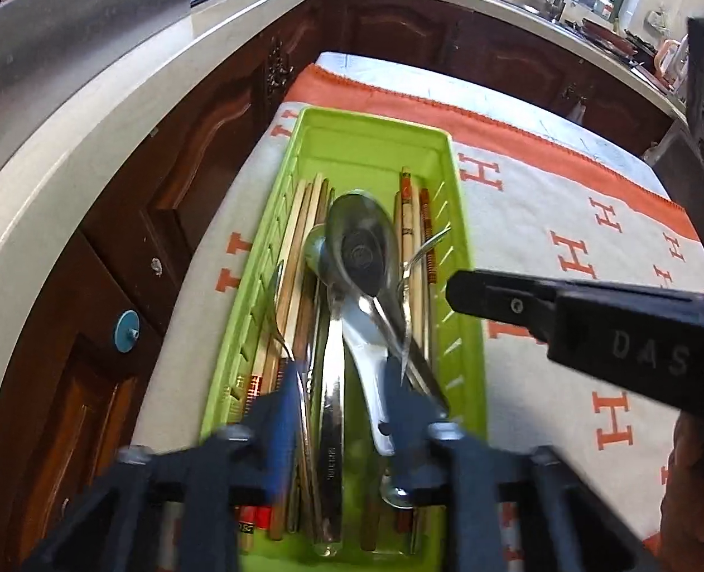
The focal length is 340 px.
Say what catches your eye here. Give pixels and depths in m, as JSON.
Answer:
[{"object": "pale countertop", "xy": [89, 157], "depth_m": 0.135}, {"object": "lime-green tray", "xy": [373, 128], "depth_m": 0.250}, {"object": "big steel ladle spoon", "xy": [362, 252], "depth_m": 0.180}, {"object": "fork", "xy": [419, 255], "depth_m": 0.227}]

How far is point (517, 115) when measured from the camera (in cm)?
41.0

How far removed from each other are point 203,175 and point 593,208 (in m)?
0.442

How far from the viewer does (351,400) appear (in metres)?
0.176

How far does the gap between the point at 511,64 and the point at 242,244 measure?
0.892 metres

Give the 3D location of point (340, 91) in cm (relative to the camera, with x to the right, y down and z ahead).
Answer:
(-1.1, -21.3, 33.3)

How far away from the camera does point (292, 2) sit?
36.2 cm

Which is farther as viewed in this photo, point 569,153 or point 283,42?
point 283,42

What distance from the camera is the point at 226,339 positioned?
13.8 centimetres

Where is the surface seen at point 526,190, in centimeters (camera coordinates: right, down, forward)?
(17.6, -9.4, 30.2)

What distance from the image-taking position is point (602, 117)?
2.436 feet

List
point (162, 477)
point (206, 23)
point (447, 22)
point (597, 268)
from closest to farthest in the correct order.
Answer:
point (162, 477)
point (206, 23)
point (597, 268)
point (447, 22)

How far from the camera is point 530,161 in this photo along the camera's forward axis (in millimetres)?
333

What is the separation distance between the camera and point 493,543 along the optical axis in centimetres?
4.4

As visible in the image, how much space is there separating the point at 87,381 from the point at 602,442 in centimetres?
38.2

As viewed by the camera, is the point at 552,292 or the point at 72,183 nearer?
the point at 552,292

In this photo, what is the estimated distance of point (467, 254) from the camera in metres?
0.184

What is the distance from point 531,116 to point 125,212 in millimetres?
530
